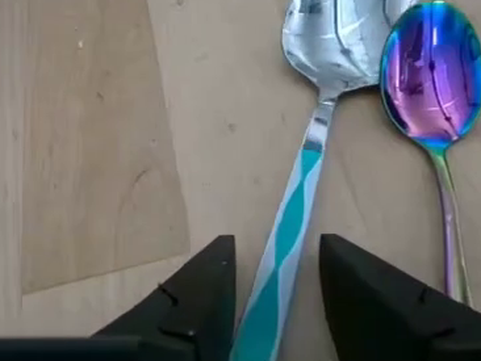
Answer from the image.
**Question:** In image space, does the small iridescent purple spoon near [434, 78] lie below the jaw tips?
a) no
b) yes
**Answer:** a) no

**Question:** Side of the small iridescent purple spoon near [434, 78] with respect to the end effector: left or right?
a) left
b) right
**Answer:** b) right

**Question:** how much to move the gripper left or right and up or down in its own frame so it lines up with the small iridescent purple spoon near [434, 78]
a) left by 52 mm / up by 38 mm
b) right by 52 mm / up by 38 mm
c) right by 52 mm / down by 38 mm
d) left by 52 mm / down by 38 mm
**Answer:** b) right by 52 mm / up by 38 mm

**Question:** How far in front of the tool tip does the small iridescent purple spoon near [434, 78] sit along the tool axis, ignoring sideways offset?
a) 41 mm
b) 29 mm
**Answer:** a) 41 mm

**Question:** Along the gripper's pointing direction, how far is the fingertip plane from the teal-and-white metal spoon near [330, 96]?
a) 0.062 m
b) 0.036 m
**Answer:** b) 0.036 m

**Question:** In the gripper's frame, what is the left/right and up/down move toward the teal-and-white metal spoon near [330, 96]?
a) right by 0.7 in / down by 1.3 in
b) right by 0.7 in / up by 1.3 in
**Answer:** b) right by 0.7 in / up by 1.3 in

